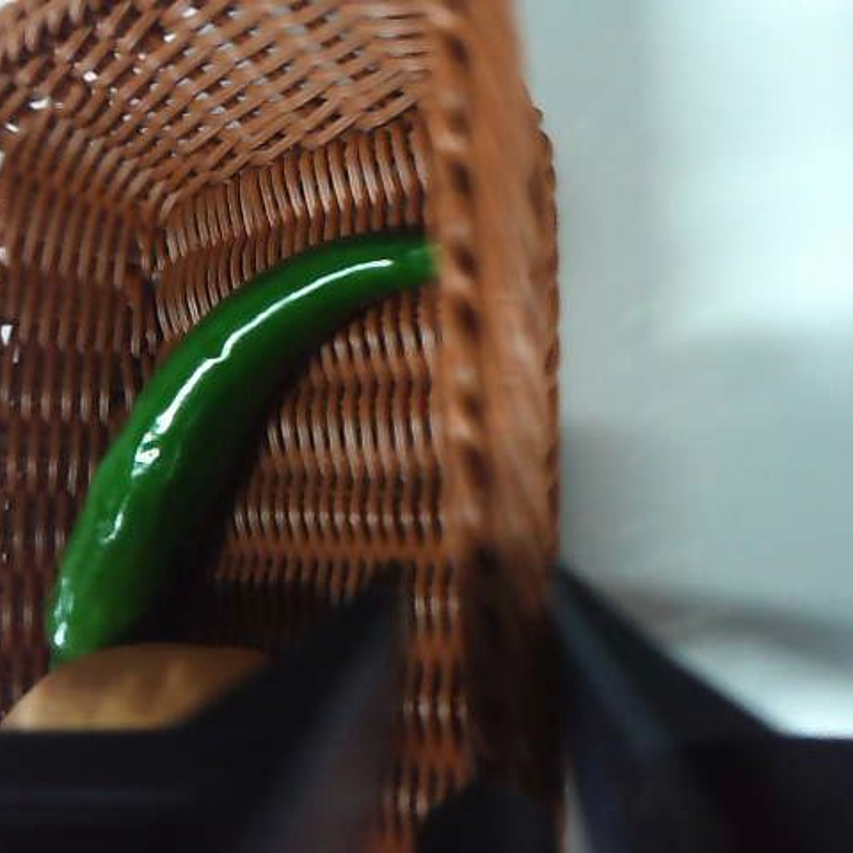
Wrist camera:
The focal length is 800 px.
Query: Where does the basket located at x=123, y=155 sit, left or right, with respect to the gripper?
a: left
b: right
Result: a
Query: How far forward along the approach axis does the basket sit relative to the gripper's fingertips?
a: 24.1 cm
b: 8.3 cm
c: 14.1 cm
Result: c
Query: Work out whether, in its camera frame, the gripper shifts up or down to point straight at the basket.
a: up
b: down
Result: a
